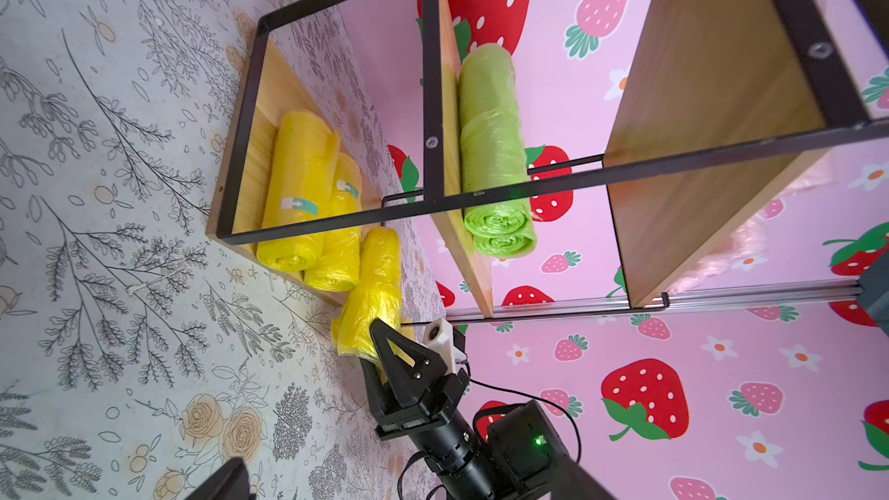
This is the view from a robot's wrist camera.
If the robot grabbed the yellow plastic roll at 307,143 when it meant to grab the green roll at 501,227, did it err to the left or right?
left
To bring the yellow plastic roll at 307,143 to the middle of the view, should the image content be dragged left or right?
right
